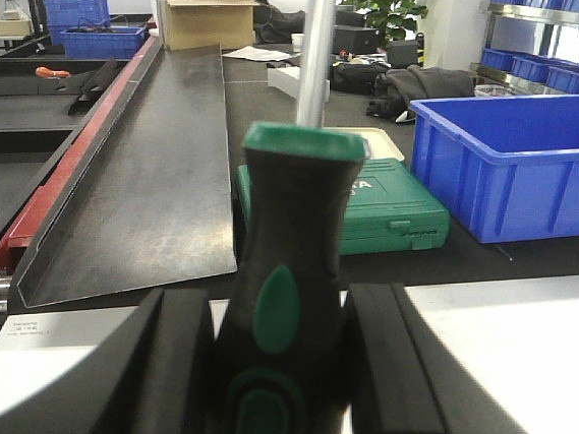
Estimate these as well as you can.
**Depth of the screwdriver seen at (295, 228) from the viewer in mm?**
99

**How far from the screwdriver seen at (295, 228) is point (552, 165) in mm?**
839

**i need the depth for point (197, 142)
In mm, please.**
1232

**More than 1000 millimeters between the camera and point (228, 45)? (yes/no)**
yes

